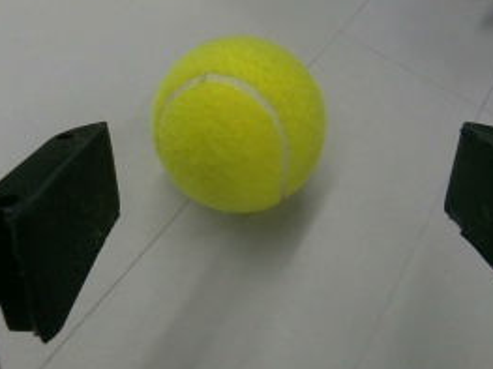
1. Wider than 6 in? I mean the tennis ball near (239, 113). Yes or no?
no
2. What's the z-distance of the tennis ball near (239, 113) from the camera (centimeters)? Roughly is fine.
13 cm
